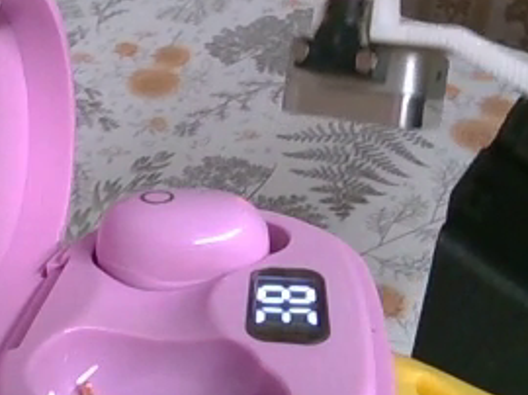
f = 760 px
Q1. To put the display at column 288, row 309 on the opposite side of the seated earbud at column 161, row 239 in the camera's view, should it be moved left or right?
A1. Left

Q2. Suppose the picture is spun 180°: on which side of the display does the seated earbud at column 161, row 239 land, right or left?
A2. Right

